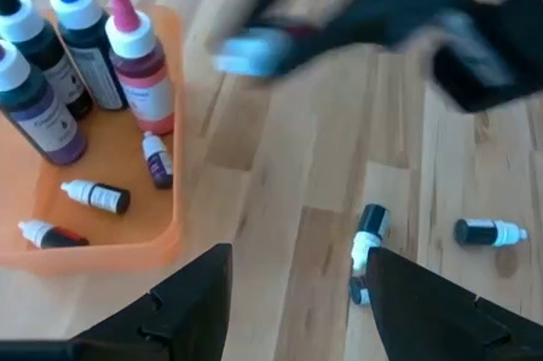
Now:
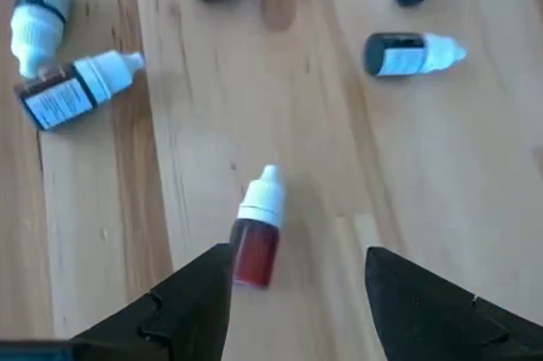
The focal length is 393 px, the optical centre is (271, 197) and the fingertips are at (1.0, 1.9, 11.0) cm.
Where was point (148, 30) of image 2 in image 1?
[421, 256]
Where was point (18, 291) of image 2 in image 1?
out of view
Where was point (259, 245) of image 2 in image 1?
out of view
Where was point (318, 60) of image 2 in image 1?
[529, 308]
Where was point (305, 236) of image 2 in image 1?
out of view
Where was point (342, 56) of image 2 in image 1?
out of view
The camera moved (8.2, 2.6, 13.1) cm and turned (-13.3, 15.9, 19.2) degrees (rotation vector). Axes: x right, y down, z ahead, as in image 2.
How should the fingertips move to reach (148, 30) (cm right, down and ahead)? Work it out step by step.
In image 1: (421, 256)
Lens distortion: small
Without the rotation = (421, 256) rotated by (13.3, -15.9, -19.2) degrees = (303, 133)
Disparity in x = 303 − 148 = 155 px
Pixels from centre = 303 − 271 = 32 px
Depth = (focal length × move right − pixels from centre × move ahead) ÷ disparity = (393 × 8.2 − 32 × 13.1) ÷ 155 = (3222.6 − 419.2) ÷ 155 = 2803.4 ÷ 155 = 18.1 cm
Right of the camera = (x − centre x) × depth ÷ focal length = (148 − 271) × 18.1 ÷ 393 = -5.7 cm
Down from the camera = (y − centre y) × depth ÷ focal length = (30 − 197) × 18.1 ÷ 393 = -7.7 cm
From the fingertips = (right, down, depth) − fingertips = (-5.7, -7.7, 18.1) − (1.0, 1.9, 11.0) = (-6.7, -9.6, 7.1) cm
Between the fingers? no
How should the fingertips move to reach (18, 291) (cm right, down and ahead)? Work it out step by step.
In image 1: out of view, so can't triangulate
Depth by eye ≈ 14.5 cm
Right of the camera = (x − centre x) × depth ÷ focal length = (18 − 271) × 14.5 ÷ 393 = -9.3 cm
Down from the camera = (y − centre y) × depth ÷ focal length = (291 − 197) × 14.5 ÷ 393 = 3.5 cm
From the fingertips = (right, down, depth) − fingertips = (-9.3, 3.5, 14.5) − (1.0, 1.9, 11.0) = (-10.3, 1.6, 3.5) cm
Between the fingers? no
